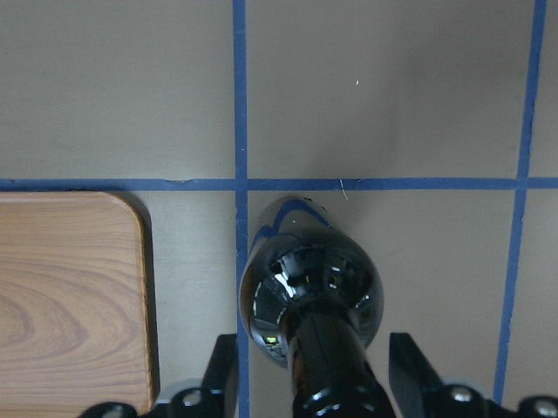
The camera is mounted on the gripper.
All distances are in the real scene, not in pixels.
Operator: How far would I have to move to get from the spot at 143,125 to the spot at 477,15 in a straight line? Round it.
Robot: ~28 centimetres
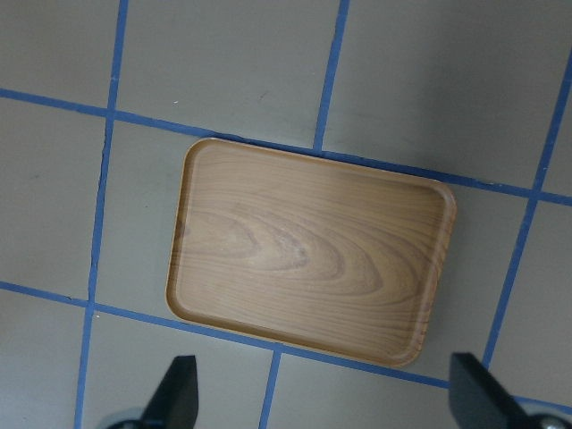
Operator: How far would I have to move to get from the spot at 206,408 to the spot at 55,333 in a straight line? Round it.
Robot: ~22 centimetres
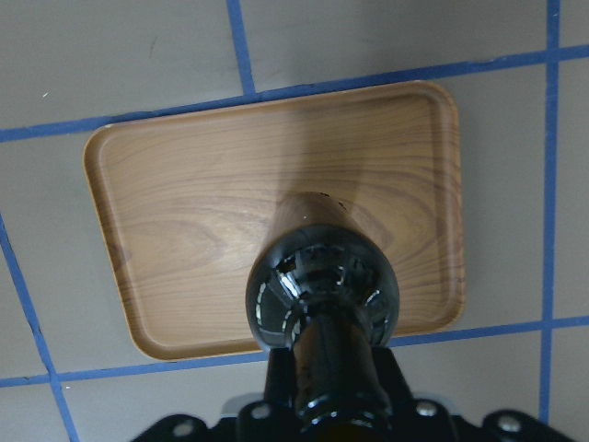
Operator: How far would I have to move to get from the spot at 140,169 to the spot at 543,125 in a straight line? Round it.
Robot: ~34 centimetres
